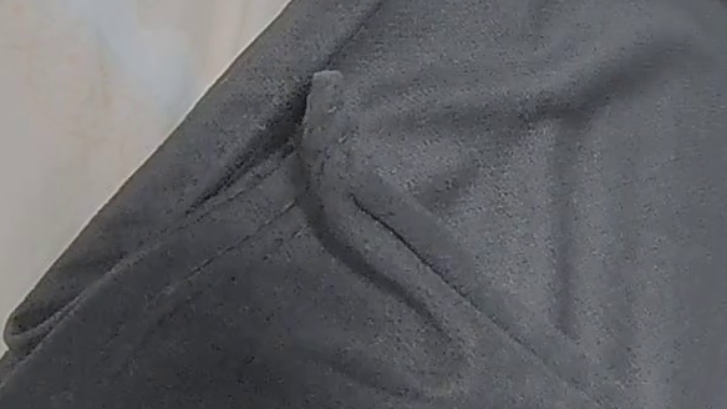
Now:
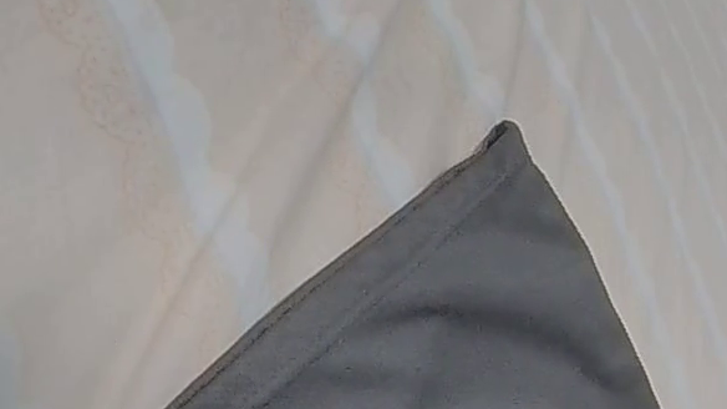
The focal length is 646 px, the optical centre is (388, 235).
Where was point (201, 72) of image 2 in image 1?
out of view
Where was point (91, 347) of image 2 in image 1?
out of view
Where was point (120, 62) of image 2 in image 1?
out of view
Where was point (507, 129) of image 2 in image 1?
out of view
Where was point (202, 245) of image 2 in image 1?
out of view
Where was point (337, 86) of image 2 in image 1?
out of view
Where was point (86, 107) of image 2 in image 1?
out of view
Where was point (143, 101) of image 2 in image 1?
out of view
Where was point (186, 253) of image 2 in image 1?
out of view
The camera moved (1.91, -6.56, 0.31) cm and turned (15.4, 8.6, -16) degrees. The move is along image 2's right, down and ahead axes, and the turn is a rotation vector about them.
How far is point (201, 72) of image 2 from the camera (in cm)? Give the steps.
Same point in image 1: out of view, so can't triangulate
Estimated depth ≈ 18.8 cm
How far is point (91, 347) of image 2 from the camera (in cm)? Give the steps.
Same point in image 1: out of view, so can't triangulate
Estimated depth ≈ 14.9 cm
